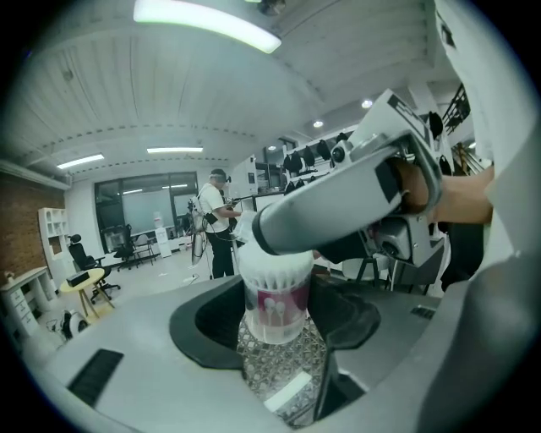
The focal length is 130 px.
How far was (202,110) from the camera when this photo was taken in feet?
5.493

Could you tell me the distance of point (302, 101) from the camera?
1.785 metres

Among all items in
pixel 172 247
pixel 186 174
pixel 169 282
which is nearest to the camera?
pixel 169 282

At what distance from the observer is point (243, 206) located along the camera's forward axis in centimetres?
181.0

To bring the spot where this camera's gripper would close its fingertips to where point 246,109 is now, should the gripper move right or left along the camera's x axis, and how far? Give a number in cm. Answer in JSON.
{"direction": "left", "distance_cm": 51.2}

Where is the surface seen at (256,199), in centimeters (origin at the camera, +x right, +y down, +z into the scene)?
(-20.4, -18.7, 149.0)

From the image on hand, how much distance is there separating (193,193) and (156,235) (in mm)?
1859

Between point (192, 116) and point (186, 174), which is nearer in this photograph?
point (192, 116)

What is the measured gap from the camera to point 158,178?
10.470 ft

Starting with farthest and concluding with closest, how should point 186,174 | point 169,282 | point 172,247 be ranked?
1. point 186,174
2. point 172,247
3. point 169,282

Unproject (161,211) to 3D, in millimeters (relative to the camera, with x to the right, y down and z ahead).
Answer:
(-3588, -126, 3285)

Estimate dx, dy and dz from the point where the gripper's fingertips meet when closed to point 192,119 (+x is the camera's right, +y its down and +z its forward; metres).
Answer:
(-1.539, -1.848, 1.713)

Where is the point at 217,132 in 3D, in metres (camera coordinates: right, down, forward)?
(-1.261, -1.861, 2.441)

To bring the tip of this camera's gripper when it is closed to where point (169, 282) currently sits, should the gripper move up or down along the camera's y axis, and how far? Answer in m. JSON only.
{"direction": "down", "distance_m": 1.157}

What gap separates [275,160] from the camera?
617.1 cm

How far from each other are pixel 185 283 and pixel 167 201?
119.50 inches

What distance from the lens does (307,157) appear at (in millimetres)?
1591

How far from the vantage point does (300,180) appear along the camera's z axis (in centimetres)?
176.0

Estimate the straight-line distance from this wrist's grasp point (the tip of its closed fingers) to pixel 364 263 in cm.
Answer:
112.0

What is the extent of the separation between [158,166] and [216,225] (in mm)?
3679

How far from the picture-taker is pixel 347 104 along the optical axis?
1.707 meters

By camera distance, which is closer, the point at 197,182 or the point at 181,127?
the point at 181,127

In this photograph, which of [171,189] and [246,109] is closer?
[246,109]

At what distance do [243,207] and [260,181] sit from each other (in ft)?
13.122

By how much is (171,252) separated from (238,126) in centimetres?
385.1

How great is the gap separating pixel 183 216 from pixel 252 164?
331.6 cm

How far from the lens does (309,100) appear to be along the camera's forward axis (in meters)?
1.747
